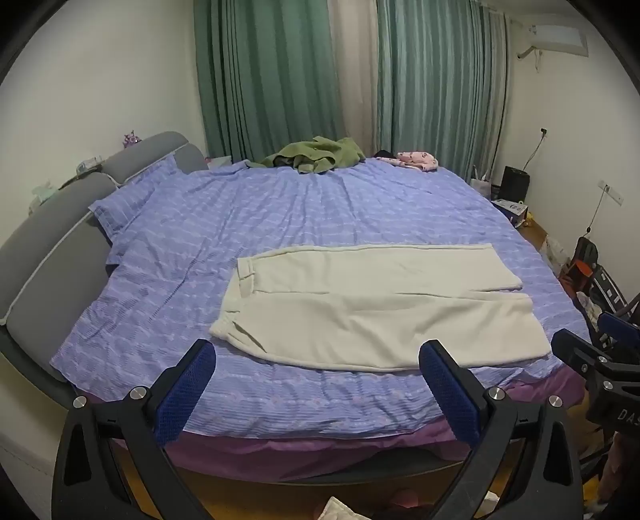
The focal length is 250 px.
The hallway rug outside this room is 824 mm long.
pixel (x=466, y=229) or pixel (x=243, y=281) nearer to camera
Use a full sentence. Of pixel (x=466, y=229) and pixel (x=243, y=281), the one in front from the camera's view is pixel (x=243, y=281).
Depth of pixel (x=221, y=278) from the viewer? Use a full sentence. Looking through the camera, pixel (x=221, y=278) is about 72.1 cm away.
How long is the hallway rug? The hallway rug is 824 mm long.
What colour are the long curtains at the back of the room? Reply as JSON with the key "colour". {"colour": "green"}
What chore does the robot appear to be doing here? Folding a pair of pants
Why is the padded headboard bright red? It isn't red; it's grey.
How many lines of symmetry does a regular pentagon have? A regular pentagon has five lines of symmetry.
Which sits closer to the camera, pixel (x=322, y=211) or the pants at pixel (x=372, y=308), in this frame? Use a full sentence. Between the pants at pixel (x=372, y=308) and pixel (x=322, y=211), the nearer to the camera turns out to be the pants at pixel (x=372, y=308).
